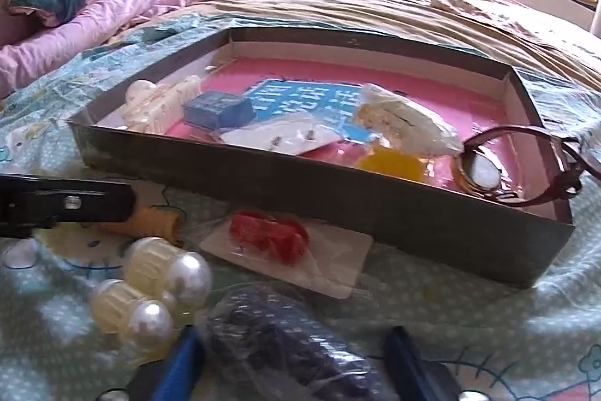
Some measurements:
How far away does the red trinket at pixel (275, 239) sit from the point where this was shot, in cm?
13 cm
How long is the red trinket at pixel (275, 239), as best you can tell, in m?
0.03 m
